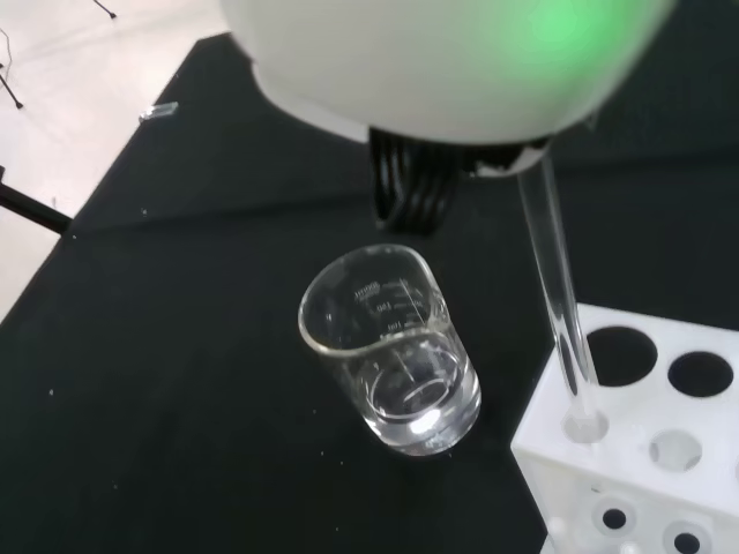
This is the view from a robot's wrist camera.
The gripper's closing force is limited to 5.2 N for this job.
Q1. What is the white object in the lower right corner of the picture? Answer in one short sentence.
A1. It is a rack with round holes for holding tubes.

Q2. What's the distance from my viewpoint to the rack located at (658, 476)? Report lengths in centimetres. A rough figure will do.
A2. Roughly 24 centimetres from the viewpoint.

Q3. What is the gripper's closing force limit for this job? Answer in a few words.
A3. 5.2 N

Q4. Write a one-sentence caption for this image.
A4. A robot gripper reaches over a black surface with a glass beaker and a white rack holding a clear tube.

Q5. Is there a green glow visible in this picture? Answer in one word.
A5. Yes

